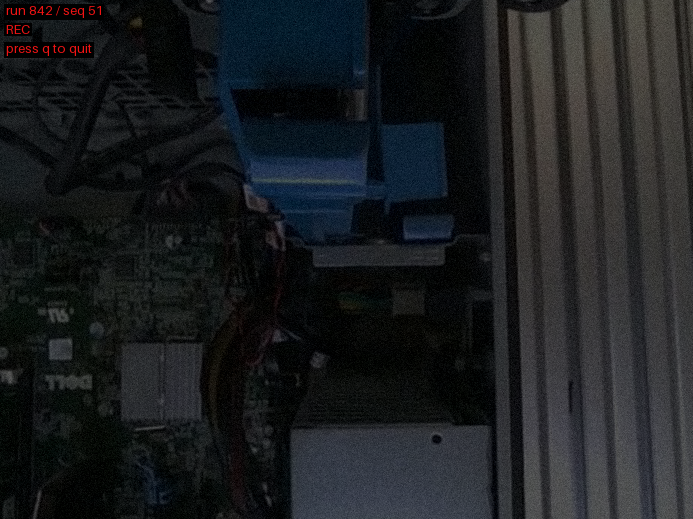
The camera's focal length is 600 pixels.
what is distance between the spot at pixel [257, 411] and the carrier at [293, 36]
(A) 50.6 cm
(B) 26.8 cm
B
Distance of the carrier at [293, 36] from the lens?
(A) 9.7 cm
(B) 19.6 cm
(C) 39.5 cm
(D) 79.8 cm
A
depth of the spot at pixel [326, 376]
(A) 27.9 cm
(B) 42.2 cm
A
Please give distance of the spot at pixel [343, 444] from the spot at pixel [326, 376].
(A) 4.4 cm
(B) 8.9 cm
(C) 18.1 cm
B
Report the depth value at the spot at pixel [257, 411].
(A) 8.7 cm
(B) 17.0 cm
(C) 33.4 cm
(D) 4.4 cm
C
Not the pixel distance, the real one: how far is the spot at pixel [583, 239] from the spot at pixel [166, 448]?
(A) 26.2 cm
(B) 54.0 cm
A
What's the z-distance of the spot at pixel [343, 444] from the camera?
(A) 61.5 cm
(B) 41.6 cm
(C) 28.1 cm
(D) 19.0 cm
D
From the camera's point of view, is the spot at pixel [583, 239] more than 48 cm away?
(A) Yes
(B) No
B
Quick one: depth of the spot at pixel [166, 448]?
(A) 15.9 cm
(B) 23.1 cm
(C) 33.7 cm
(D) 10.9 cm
C
